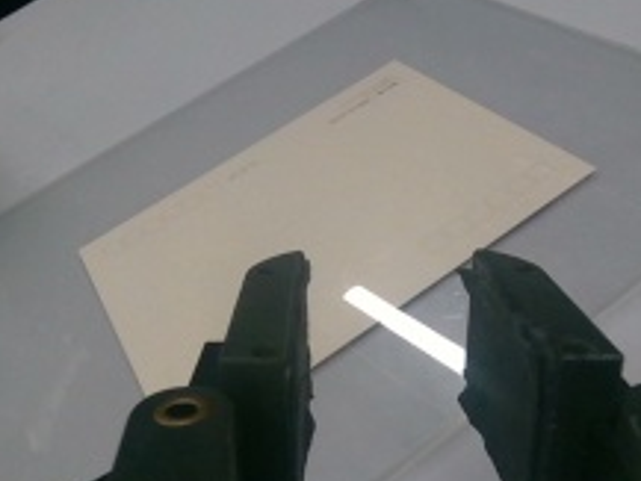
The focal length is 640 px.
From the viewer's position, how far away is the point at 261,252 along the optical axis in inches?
10.46

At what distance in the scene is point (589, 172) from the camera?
24.4 centimetres

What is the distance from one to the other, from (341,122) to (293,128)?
2.4 centimetres

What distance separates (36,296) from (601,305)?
9.15 inches

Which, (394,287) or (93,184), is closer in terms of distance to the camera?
(394,287)

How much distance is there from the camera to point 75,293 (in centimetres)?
28.2

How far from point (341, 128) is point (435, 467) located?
0.581 feet

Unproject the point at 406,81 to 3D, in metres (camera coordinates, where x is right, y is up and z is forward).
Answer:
(0.043, 0.080, 0.323)

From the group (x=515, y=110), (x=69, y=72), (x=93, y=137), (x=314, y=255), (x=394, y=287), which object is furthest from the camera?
(x=69, y=72)

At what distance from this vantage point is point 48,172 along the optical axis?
1.181 ft

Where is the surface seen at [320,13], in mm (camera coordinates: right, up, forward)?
(0, 141, 404)

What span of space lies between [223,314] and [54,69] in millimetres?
299

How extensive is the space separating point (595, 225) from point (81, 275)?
0.706 ft

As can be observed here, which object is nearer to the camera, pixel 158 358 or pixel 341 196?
pixel 158 358

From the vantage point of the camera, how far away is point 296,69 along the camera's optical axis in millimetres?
362

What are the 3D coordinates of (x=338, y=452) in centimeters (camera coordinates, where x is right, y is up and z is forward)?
(0.5, -6.5, 19.4)

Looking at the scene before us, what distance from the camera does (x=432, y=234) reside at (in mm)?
245

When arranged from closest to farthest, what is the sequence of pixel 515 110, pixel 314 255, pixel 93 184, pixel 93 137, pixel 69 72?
pixel 314 255, pixel 515 110, pixel 93 184, pixel 93 137, pixel 69 72

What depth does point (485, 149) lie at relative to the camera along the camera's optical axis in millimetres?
271

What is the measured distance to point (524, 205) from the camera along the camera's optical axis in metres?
0.243

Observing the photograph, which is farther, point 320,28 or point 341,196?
point 320,28

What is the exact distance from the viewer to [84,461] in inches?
8.61

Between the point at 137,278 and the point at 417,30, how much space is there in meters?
0.202
